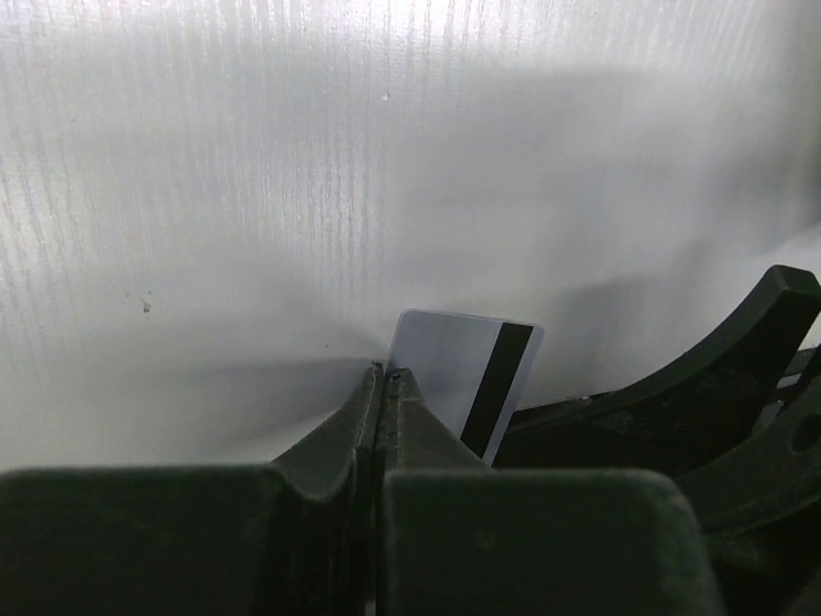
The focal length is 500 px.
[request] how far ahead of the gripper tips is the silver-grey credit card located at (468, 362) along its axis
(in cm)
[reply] 1.0 cm
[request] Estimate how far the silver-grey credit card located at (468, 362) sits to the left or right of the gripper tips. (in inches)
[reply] 0.9 in to the right
